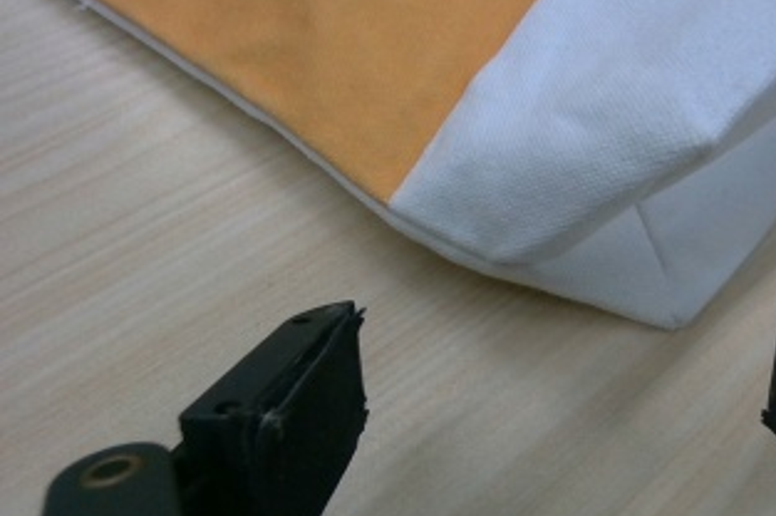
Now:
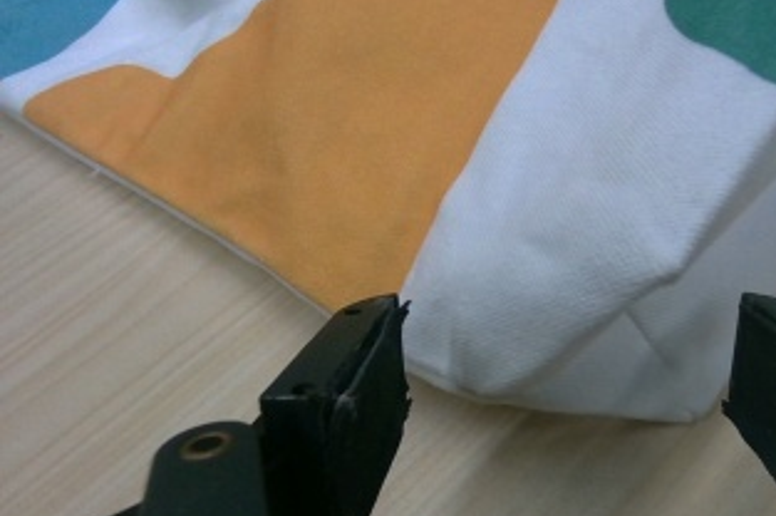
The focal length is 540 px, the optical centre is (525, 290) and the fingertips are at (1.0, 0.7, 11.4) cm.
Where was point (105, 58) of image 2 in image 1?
out of view
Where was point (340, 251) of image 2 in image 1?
[361, 113]
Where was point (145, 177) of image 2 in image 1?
[145, 16]
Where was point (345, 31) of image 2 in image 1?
out of view
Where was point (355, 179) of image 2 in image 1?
[385, 45]
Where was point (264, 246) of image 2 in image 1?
[276, 100]
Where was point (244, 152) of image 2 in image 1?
[265, 3]
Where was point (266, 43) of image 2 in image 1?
out of view
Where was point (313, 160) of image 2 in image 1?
[342, 19]
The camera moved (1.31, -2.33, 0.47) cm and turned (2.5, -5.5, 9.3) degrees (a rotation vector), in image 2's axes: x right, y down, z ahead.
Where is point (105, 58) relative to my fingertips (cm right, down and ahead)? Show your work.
Same point in image 1: out of view, so can't triangulate
Estimated depth ≈ 23.1 cm
Right of the camera ≈ -18.2 cm
Down from the camera ≈ -10.1 cm
Offset = (right, down, depth) - fingertips = (-18.2, -10.1, 23.1) - (1.0, 0.7, 11.4) = (-19.2, -10.8, 11.7) cm
Between the fingers? no
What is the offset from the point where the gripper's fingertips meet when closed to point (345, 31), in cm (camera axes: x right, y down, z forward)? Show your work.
Same point in image 1: out of view, so can't triangulate
Estimated depth ≈ 20.3 cm
Right of the camera = (x - centre x) × depth / focal length = (345 - 525) × 20.3 / 540 = -6.8 cm
Down from the camera = (y - centre y) × depth / focal length = (31 - 290) × 20.3 / 540 = -9.7 cm
Offset = (right, down, depth) - fingertips = (-6.8, -9.7, 20.3) - (1.0, 0.7, 11.4) = (-7.8, -10.4, 8.9) cm
Between the fingers? no
